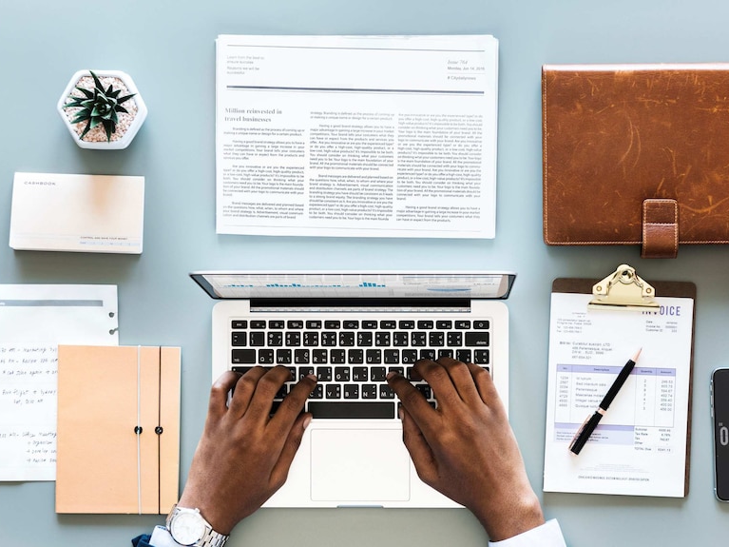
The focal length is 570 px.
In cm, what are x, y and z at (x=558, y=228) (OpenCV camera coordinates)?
(28, -7, 83)

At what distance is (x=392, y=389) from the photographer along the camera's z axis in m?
0.82

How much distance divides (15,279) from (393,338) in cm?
58

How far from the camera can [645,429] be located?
844mm

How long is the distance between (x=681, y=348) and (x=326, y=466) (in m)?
0.55

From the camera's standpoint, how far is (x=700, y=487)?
853mm

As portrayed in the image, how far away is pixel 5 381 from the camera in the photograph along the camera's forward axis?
89 centimetres

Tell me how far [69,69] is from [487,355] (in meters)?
0.76

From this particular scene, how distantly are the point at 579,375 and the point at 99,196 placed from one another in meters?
0.77

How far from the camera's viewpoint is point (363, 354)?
0.83m

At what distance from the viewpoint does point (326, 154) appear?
2.86 ft

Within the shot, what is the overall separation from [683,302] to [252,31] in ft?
2.51

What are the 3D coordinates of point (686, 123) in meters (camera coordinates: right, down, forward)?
(0.46, -0.22, 0.81)

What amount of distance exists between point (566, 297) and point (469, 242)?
167 millimetres

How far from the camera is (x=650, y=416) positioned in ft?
2.77

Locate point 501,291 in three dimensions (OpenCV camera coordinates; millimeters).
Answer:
(193, 25, 806)

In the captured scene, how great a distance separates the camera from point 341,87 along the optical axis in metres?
0.87

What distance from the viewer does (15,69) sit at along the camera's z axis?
891 millimetres
